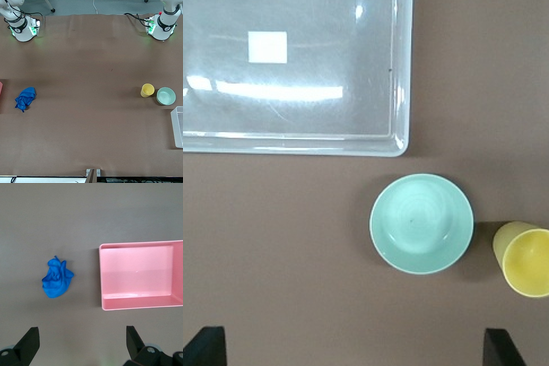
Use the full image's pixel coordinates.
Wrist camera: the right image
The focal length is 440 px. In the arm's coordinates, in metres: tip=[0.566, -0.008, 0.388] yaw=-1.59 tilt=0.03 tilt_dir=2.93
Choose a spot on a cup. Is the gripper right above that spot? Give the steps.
Cup: at (533, 261)
Going straight down, the gripper lands at: (375, 206)
Gap right in the picture ~ 0.186 m
Gap up in the picture ~ -0.068 m
Picture right, in the arm's axes = (cos(yaw), sin(yaw)) = (cos(-1.59), sin(-1.59)) = (-0.019, -1.000)
Picture up, in the arm's axes = (-sin(yaw), cos(yaw)) = (1.000, -0.019)
Move = gap right * picture right + gap up * picture up = 0.186 * (-0.019, -1.000) + (-0.068) * (1.000, -0.019) = (-0.072, -0.185) m
Target = tip + move = (0.566, -0.008) + (-0.072, -0.185) = (0.494, -0.193) m
Distance to move = sqrt((-0.072)**2 + (-0.185)**2) = 0.199 m
Lined up (within 0.02 m)? 0.199 >= 0.02, so no
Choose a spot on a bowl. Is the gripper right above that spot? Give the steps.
Bowl: at (421, 223)
Going straight down, the gripper lands at: (375, 206)
Gap right in the picture ~ 0.057 m
Gap up in the picture ~ -0.025 m
Picture right, in the arm's axes = (cos(yaw), sin(yaw)) = (cos(-1.59), sin(-1.59)) = (-0.019, -1.000)
Picture up, in the arm's axes = (-sin(yaw), cos(yaw)) = (1.000, -0.019)
Move = gap right * picture right + gap up * picture up = 0.057 * (-0.019, -1.000) + (-0.025) * (1.000, -0.019) = (-0.026, -0.057) m
Target = tip + move = (0.566, -0.008) + (-0.026, -0.057) = (0.540, -0.065) m
Distance to move = sqrt((-0.026)**2 + (-0.057)**2) = 0.063 m
Lined up (within 0.02 m)? 0.063 >= 0.02, so no
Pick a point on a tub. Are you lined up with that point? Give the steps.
Tub: at (244, 37)
Going straight down, the gripper lands at: (375, 206)
Gap right in the picture ~ -0.149 m
Gap up in the picture ~ 0.203 m
Picture right, in the arm's axes = (cos(yaw), sin(yaw)) = (cos(-1.59), sin(-1.59)) = (-0.019, -1.000)
Picture up, in the arm's axes = (-sin(yaw), cos(yaw)) = (1.000, -0.019)
Move = gap right * picture right + gap up * picture up = -0.149 * (-0.019, -1.000) + 0.203 * (1.000, -0.019) = (0.206, 0.145) m
Target = tip + move = (0.566, -0.008) + (0.206, 0.145) = (0.772, 0.137) m
Distance to move = sqrt(0.206**2 + 0.145**2) = 0.252 m
Lined up (within 0.02 m)? 0.252 >= 0.02, so no
